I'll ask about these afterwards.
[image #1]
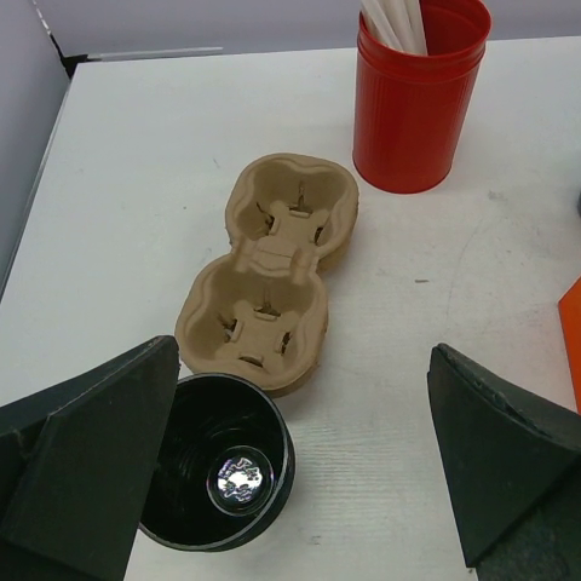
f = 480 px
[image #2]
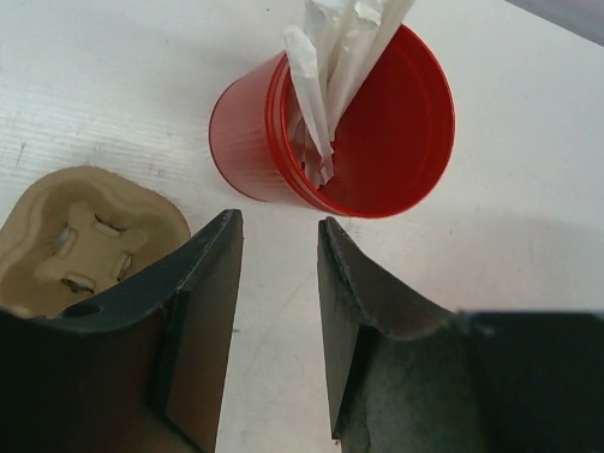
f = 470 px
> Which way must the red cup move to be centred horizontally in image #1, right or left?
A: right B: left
B
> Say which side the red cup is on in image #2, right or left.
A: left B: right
B
